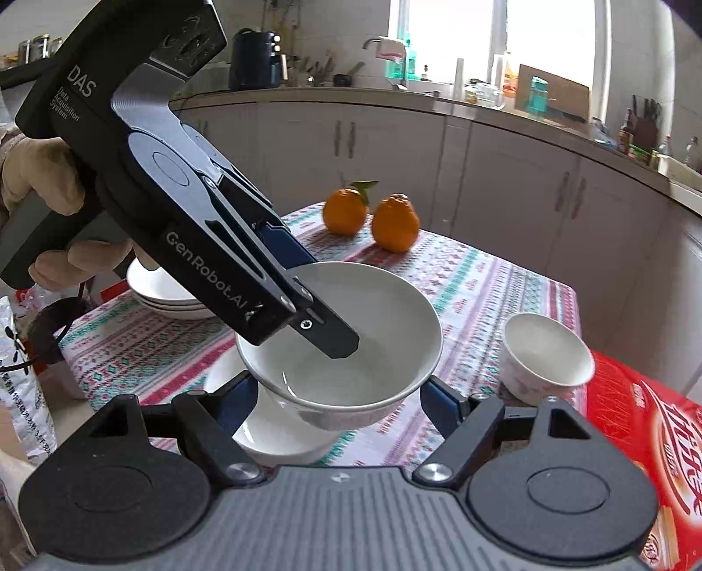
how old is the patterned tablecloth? Can't tell its age from a photo.
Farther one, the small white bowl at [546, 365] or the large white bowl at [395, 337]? The small white bowl
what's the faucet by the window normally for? It's for running water at the sink, like for washing dishes.
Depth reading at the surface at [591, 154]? 27.9 inches
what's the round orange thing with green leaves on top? an orange or similar citrus fruit
